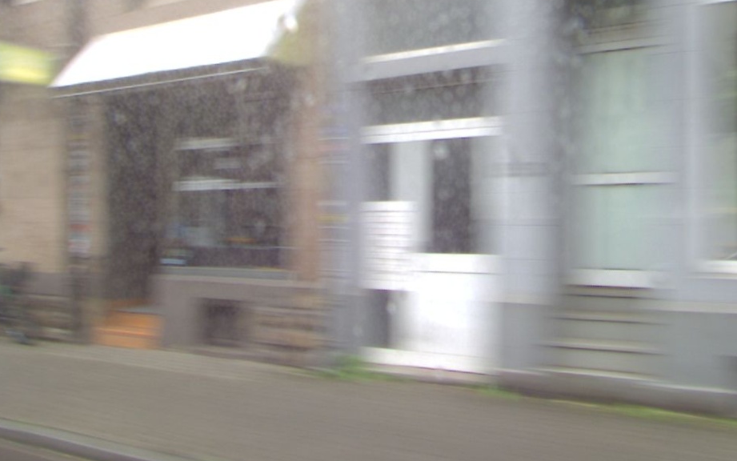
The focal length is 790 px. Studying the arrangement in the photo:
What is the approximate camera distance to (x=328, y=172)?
24.9 ft

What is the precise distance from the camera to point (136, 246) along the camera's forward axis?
384 inches

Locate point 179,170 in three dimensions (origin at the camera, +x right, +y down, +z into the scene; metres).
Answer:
(-2.64, -0.81, 11.04)

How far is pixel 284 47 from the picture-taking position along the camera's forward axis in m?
7.48

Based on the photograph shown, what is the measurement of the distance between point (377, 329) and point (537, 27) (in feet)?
10.1

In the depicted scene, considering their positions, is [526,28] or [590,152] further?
[590,152]

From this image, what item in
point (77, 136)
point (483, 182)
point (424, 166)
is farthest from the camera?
point (77, 136)

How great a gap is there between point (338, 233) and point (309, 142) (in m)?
0.94

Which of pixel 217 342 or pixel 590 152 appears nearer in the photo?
pixel 590 152

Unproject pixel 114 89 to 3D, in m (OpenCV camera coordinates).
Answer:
(-3.02, -1.62, 9.38)

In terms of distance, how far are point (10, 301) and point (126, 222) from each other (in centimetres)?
174

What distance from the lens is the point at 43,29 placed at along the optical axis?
9.54m

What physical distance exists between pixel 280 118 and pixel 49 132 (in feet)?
14.0

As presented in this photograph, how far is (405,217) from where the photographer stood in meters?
7.35

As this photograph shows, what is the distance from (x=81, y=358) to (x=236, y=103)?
492 cm

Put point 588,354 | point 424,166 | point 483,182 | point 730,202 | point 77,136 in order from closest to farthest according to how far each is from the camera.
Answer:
point 730,202 < point 588,354 < point 483,182 < point 424,166 < point 77,136

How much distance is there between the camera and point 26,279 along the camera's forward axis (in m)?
9.11

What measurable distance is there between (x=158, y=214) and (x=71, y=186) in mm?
1101

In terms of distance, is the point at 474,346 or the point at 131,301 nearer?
the point at 474,346

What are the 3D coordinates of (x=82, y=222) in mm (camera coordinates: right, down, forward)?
(-3421, -98, 9457)

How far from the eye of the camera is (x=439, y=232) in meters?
7.17

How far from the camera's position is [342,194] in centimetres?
747

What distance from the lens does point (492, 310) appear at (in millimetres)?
6570
